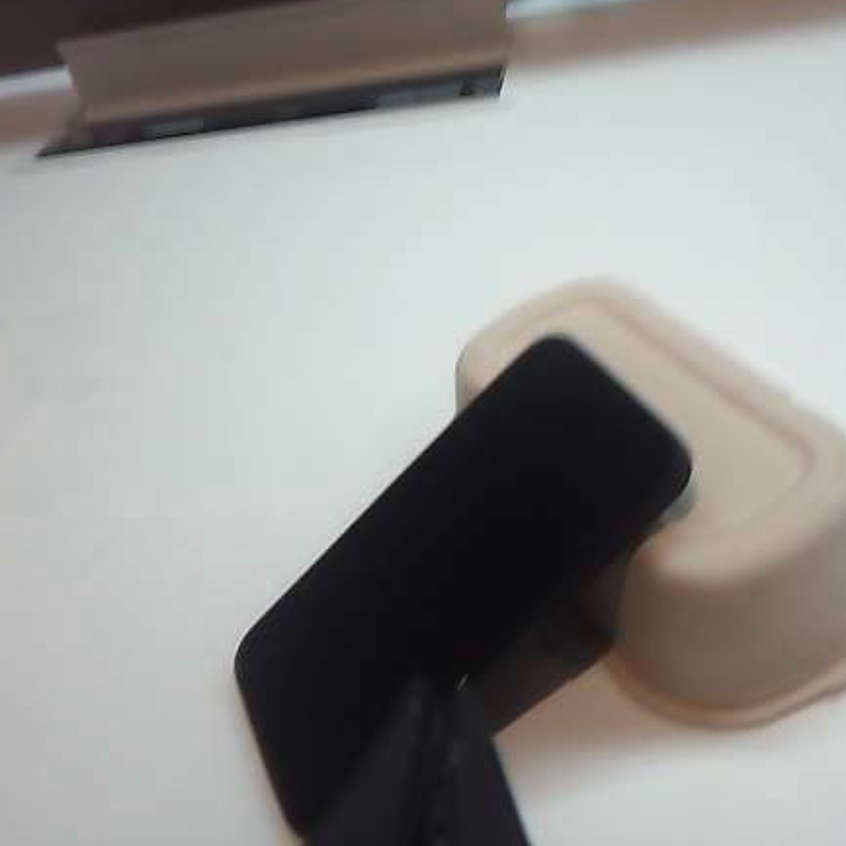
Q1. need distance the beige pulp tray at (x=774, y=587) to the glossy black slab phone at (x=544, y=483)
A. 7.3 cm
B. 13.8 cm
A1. A

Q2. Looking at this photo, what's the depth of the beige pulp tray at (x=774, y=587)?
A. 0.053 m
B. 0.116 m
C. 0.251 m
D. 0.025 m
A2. C

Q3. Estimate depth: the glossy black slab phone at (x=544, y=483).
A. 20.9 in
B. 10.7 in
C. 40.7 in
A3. B

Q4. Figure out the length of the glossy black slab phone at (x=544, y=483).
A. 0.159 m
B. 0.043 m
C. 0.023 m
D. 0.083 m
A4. A

